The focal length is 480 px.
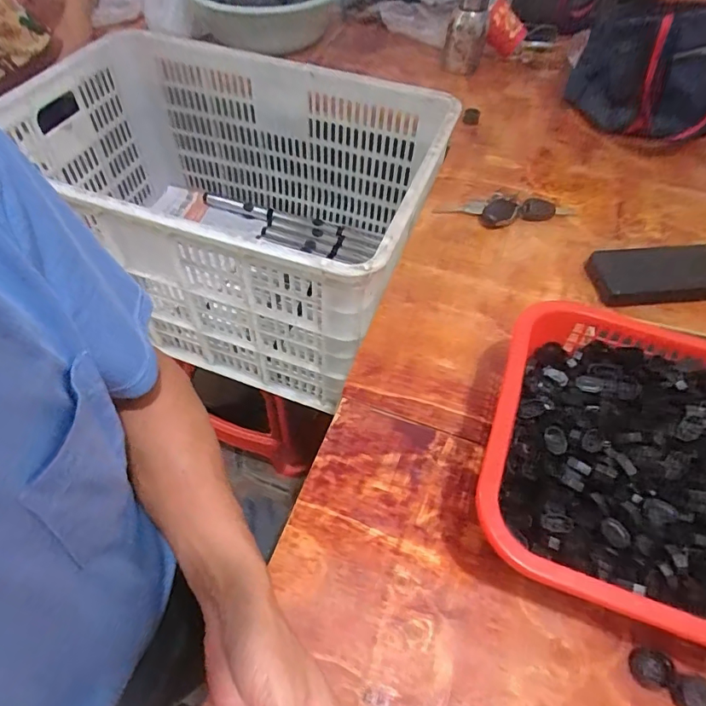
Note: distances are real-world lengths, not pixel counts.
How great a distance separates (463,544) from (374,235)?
2.124 feet

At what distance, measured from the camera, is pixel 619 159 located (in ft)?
2.365

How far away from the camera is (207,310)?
645mm

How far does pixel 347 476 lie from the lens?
442 millimetres

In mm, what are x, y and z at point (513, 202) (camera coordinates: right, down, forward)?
(212, -199, 645)

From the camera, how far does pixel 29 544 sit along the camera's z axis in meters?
0.241

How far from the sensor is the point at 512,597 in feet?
1.278

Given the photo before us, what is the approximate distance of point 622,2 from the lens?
2.050 ft

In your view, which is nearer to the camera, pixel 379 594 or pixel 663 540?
pixel 663 540

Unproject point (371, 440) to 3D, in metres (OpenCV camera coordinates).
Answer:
(0.018, 0.085, 0.466)

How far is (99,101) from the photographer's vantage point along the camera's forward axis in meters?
0.780

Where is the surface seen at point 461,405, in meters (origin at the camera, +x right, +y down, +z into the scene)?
(0.110, 0.054, 0.492)

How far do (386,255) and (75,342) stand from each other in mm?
313

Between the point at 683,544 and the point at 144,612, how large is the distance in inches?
15.78

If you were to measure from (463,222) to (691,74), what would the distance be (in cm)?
36.7

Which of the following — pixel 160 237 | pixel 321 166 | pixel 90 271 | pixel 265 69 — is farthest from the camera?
pixel 321 166

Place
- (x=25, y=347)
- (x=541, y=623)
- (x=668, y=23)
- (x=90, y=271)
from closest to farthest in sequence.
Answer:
(x=25, y=347), (x=90, y=271), (x=541, y=623), (x=668, y=23)

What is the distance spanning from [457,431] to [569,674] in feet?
0.675

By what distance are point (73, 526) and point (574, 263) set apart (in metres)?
0.586

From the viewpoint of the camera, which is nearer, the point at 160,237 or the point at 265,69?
the point at 160,237

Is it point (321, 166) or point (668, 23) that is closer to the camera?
point (668, 23)

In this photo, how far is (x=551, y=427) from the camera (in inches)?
15.38

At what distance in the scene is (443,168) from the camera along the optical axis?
0.692 m
